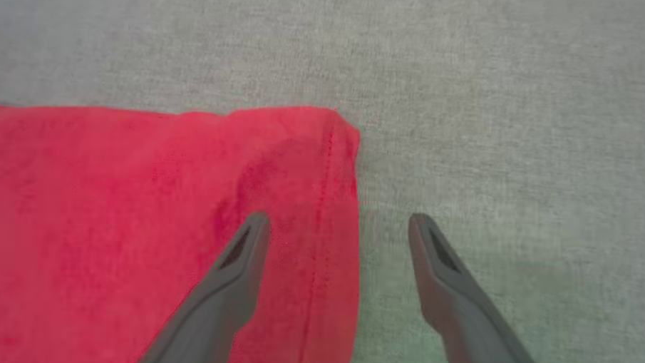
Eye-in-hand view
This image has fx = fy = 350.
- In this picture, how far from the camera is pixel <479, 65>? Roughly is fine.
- Approximately 0.17 m.
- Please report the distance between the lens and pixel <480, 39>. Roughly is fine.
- Approximately 0.18 m.
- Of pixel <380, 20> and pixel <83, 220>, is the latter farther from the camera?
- Nope.
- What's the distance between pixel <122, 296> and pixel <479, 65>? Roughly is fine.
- Approximately 0.19 m.
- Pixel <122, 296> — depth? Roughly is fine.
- Approximately 0.14 m.
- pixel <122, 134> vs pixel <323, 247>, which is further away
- Pixel <122, 134>.
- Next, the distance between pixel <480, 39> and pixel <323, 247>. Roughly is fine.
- Approximately 0.13 m.
